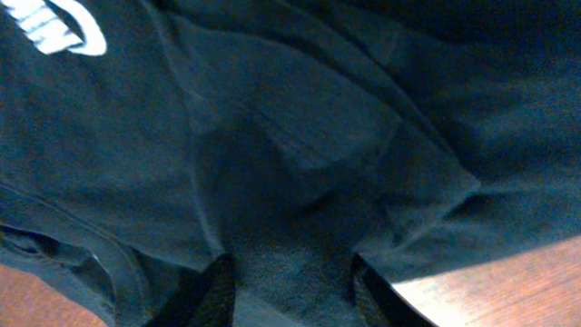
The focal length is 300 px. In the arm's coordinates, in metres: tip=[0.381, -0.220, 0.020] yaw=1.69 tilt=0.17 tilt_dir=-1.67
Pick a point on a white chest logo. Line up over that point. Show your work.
White chest logo: pixel (64, 28)
Spot straight below the gripper: (292, 254)
Gap right in the image ≈ -0.078 m
Gap up in the image ≈ 0.071 m
Image right, in the arm's axes = (cos(yaw), sin(yaw)) = (cos(1.69), sin(1.69)) = (-0.119, 0.993)
Image up, in the arm's axes = (-sin(yaw), cos(yaw)) = (-0.993, -0.119)
Move = gap right * image right + gap up * image up = -0.078 * (-0.119, 0.993) + 0.071 * (-0.993, -0.119) = (-0.061, -0.086) m
Goal = tip + move = (0.381, -0.220) + (-0.061, -0.086) = (0.320, -0.306) m
Distance to move = sqrt((-0.061)^2 + (-0.086)^2) = 0.105 m
Lined up before the move (within 0.02 m)? 0.105 >= 0.02, so no
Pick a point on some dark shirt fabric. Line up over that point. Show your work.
Dark shirt fabric: pixel (300, 183)
Spot straight below the gripper: (292, 254)
Gap right in the image ≈ 0.001 m
Gap up in the image ≈ 0.021 m
Image right, in the arm's axes = (cos(yaw), sin(yaw)) = (cos(1.69), sin(1.69)) = (-0.119, 0.993)
Image up, in the arm's axes = (-sin(yaw), cos(yaw)) = (-0.993, -0.119)
Move = gap right * image right + gap up * image up = 0.001 * (-0.119, 0.993) + 0.021 * (-0.993, -0.119) = (-0.021, -0.002) m
Goal = tip + move = (0.381, -0.220) + (-0.021, -0.002) = (0.360, -0.222) m
Distance to move = sqrt((-0.021)^2 + (-0.002)^2) = 0.021 m
Lined up before the move (within 0.02 m)? 0.021 >= 0.02, so no
